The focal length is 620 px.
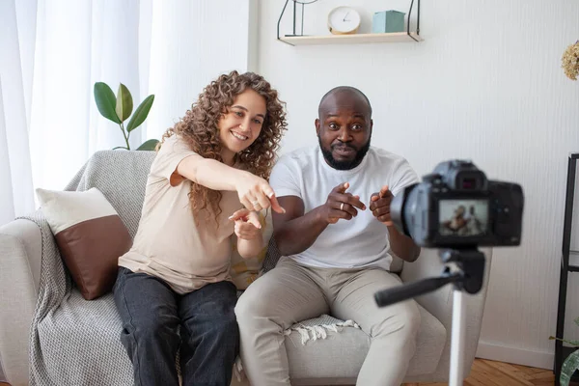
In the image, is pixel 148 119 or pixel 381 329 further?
pixel 148 119

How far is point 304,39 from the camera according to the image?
8.65 ft

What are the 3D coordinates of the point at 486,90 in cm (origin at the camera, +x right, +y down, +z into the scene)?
(79, -41, 246)

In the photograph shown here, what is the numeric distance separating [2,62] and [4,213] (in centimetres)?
53

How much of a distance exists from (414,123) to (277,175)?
2.80ft

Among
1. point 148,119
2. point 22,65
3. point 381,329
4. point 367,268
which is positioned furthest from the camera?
point 148,119

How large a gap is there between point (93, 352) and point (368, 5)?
70.6 inches

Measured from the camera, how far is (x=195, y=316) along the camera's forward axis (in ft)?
5.50

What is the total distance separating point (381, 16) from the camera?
8.23 feet

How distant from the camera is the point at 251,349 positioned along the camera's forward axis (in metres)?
1.62

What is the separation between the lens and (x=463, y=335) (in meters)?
0.87

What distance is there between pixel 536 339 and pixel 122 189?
5.68ft

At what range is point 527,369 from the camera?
2.48m

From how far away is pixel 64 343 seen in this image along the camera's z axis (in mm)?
1669

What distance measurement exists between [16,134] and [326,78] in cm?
130

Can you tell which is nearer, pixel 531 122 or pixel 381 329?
pixel 381 329

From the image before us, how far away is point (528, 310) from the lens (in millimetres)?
2482

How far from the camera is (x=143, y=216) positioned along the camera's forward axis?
1899 mm

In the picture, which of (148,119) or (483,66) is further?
(148,119)

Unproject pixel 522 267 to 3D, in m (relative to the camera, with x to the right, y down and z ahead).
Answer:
(0.94, 0.30, 2.47)

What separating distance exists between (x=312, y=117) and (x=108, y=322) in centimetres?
142

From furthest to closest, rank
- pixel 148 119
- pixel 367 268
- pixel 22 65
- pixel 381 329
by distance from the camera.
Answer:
pixel 148 119
pixel 22 65
pixel 367 268
pixel 381 329

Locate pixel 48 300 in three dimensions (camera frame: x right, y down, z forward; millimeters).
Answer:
(-694, 310, 1772)
